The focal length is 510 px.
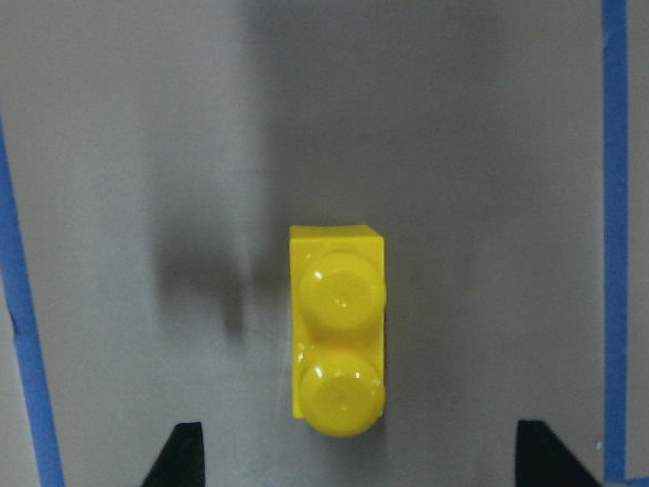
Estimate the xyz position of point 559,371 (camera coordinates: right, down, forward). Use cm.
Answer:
(9.8, 5.3, 21.3)

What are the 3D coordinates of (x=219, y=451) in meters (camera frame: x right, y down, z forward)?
(-0.043, 0.085, 0.209)

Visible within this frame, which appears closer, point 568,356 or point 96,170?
point 96,170

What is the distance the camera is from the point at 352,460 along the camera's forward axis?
21.3cm

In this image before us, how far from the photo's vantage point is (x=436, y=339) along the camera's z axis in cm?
20.7

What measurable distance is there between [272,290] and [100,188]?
2.93 inches

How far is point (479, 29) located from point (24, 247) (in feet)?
0.618

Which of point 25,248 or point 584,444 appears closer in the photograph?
point 25,248

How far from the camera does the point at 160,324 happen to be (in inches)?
7.84

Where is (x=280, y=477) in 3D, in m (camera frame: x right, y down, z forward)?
(-0.018, 0.098, 0.213)

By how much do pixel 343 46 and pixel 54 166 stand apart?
0.115m

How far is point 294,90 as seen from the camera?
0.189m

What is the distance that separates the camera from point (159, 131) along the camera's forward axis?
18.8 centimetres

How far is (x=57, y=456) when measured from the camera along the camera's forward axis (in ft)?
0.671

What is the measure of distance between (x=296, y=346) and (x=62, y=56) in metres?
0.132

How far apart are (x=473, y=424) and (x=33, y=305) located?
18.2cm

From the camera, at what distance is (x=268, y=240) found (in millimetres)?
197

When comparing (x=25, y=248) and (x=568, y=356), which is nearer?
(x=25, y=248)

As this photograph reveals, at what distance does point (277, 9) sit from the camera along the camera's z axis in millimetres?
185

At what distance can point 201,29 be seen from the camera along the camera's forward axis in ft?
0.603

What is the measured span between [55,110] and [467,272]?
16.6 centimetres

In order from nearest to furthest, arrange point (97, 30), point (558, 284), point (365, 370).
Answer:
1. point (365, 370)
2. point (97, 30)
3. point (558, 284)

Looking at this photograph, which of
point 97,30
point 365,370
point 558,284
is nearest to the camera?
point 365,370
